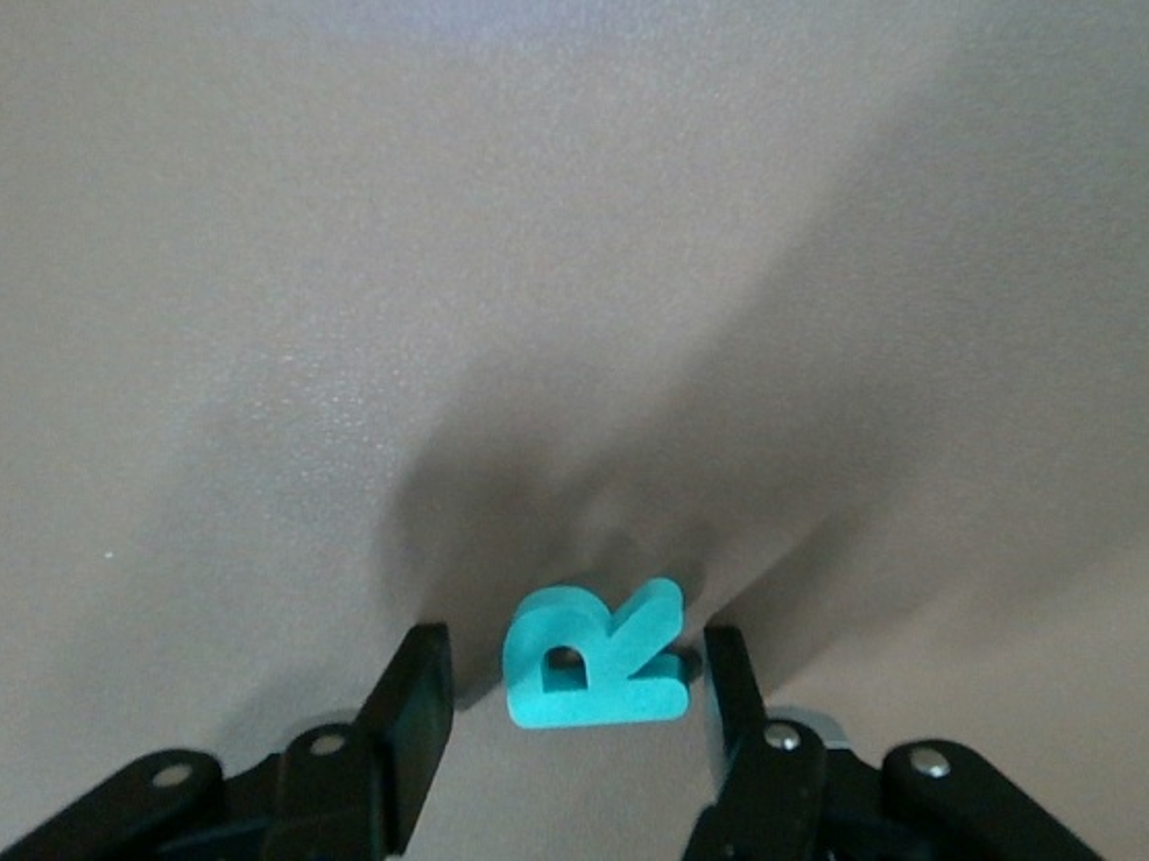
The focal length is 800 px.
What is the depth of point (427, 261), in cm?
14.0
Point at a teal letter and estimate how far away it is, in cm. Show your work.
Pixel: (593, 655)
Edge pixels: (501, 660), (666, 649)
Span in pixels = √((666 - 501)² + (660 - 649)²) = 165 px
True span ≈ 3.1 cm
Depth = focal length × true span / span in pixels = 800 × 3.1 / 165 = 15.0 cm
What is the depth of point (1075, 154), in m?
0.14
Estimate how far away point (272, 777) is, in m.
0.11
